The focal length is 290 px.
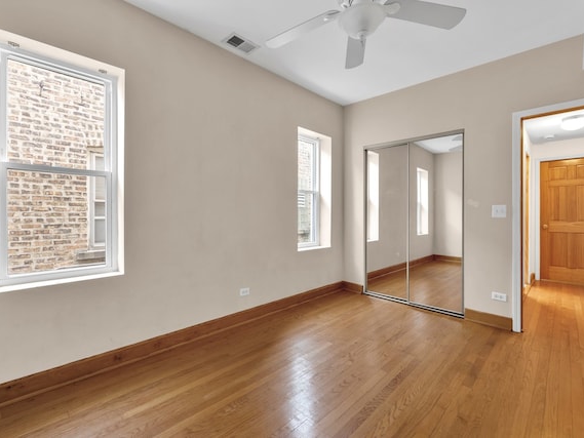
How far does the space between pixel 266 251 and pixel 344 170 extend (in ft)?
6.65

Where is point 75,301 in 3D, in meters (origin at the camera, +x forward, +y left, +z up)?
(2.17, 1.62, -0.61)

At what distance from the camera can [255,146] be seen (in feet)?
11.1

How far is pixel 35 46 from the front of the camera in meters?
2.07

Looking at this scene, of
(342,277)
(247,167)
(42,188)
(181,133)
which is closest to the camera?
(42,188)

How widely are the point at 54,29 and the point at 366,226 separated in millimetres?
4028

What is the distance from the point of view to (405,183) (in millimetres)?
4051

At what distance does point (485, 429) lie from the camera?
5.49 feet

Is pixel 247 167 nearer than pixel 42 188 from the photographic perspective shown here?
No

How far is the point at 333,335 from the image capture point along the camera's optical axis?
2.96 m

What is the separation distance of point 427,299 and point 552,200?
10.9 feet

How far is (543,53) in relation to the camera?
9.60 ft

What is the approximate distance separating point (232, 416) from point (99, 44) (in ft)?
9.43

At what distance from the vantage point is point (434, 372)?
7.44 feet

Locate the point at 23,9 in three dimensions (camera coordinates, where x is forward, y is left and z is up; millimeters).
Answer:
(1969, 1823, 1420)

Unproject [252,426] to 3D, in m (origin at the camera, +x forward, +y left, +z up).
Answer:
(1.70, 0.23, -1.22)

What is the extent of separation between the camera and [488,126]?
10.7 feet

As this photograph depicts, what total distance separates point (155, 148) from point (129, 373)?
6.13 ft

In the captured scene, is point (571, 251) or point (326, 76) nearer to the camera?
point (326, 76)

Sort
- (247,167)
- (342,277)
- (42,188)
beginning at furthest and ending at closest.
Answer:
1. (342,277)
2. (247,167)
3. (42,188)

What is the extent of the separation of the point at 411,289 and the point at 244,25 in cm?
374

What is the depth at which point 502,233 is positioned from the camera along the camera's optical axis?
3168 millimetres

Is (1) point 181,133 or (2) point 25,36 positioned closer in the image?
(2) point 25,36
